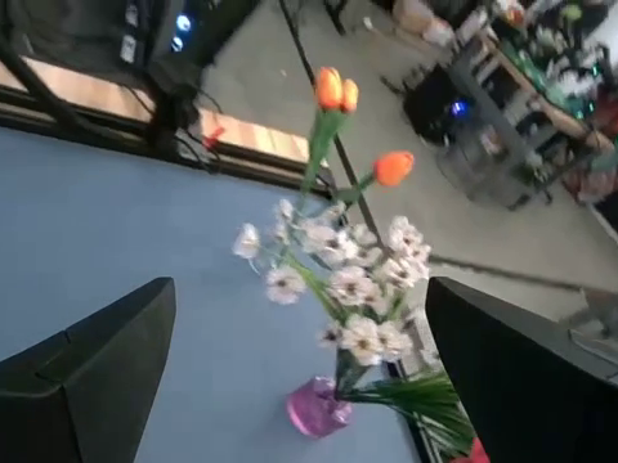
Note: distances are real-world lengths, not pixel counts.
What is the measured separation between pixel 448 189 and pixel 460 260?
78.6 cm

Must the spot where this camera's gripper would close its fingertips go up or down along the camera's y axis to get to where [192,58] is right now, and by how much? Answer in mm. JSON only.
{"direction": "up", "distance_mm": 275}

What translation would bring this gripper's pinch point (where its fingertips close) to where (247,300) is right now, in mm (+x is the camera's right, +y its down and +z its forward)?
(-94, 87, 521)

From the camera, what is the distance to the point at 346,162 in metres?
2.80

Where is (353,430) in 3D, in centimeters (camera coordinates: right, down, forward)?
(6.1, 27.8, 59.5)

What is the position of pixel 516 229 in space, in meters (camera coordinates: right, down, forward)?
(1.713, -0.017, 3.618)

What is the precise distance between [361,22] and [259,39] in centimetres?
193.7

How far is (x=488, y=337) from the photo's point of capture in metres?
0.09

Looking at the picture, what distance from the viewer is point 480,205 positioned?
11.617ft

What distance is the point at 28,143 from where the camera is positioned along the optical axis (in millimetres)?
585

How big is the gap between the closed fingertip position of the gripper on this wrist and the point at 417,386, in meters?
0.37

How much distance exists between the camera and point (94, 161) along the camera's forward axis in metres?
0.63

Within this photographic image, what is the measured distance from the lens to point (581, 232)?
14.540 feet

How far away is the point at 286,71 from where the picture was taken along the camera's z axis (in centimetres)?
317.9

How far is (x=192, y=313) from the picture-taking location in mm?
566

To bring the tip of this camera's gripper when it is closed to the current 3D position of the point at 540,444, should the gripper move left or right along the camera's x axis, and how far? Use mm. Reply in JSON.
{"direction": "right", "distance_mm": 38}

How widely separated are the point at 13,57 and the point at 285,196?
49.7 centimetres

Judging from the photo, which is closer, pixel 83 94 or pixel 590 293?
pixel 83 94

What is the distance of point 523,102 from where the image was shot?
10.906ft

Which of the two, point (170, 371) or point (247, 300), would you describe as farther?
point (247, 300)

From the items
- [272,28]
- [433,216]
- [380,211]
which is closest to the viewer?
[380,211]

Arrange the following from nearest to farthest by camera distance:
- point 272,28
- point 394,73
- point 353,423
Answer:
point 353,423 < point 272,28 < point 394,73

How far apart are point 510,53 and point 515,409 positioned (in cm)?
405.5

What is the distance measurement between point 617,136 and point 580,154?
1.015 feet

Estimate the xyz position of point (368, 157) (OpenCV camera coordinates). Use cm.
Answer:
(41.7, -52.5, 301.0)

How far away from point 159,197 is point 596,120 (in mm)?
3662

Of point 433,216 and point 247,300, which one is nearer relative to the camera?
point 247,300
